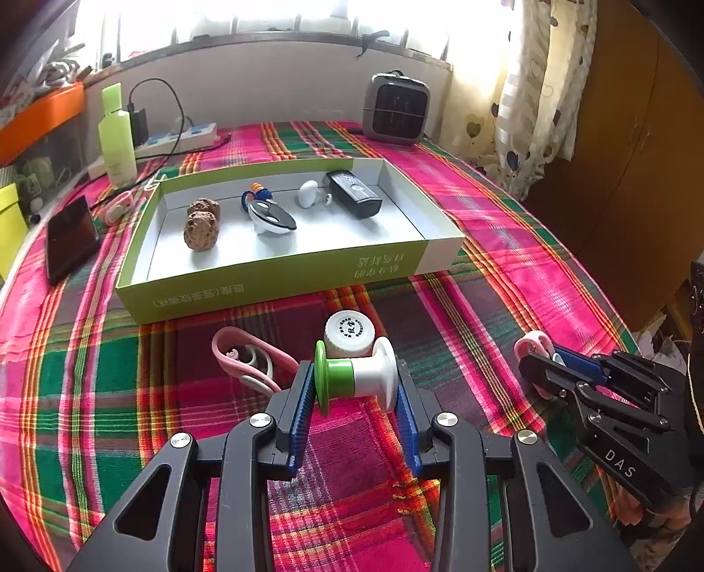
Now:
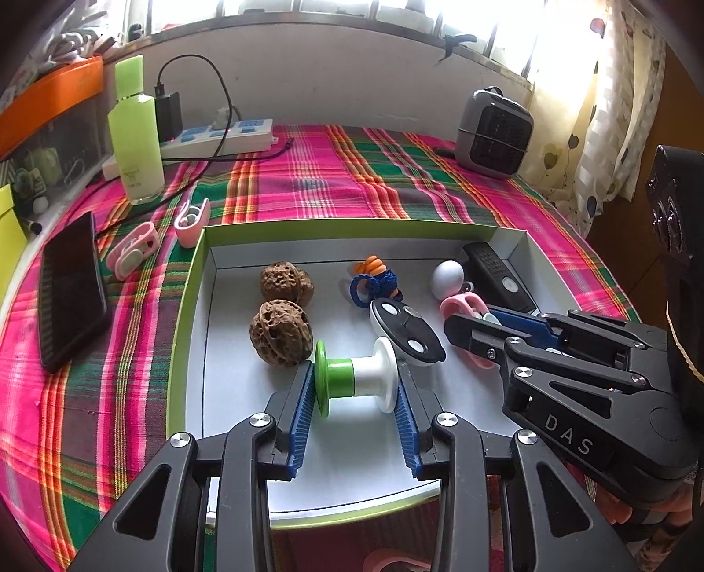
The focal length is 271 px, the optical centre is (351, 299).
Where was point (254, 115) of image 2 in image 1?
[202, 122]
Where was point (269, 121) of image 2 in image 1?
[213, 124]
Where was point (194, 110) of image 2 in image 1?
[157, 122]
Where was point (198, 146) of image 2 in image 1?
[160, 147]
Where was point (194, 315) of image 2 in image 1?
[151, 220]
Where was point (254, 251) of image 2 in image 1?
[189, 192]
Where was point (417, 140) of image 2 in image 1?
[336, 125]
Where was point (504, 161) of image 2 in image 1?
[406, 128]
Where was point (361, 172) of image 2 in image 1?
[276, 150]
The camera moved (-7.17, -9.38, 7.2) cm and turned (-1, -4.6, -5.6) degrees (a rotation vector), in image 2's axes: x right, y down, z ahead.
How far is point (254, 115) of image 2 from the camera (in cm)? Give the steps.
Match in image 1: (202, 122)
Lens distortion: too large to triangulate
Depth ≈ 39.6 cm
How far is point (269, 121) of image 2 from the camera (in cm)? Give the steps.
Match in image 1: (213, 124)
Lens distortion: too large to triangulate
Depth ≈ 30.3 cm
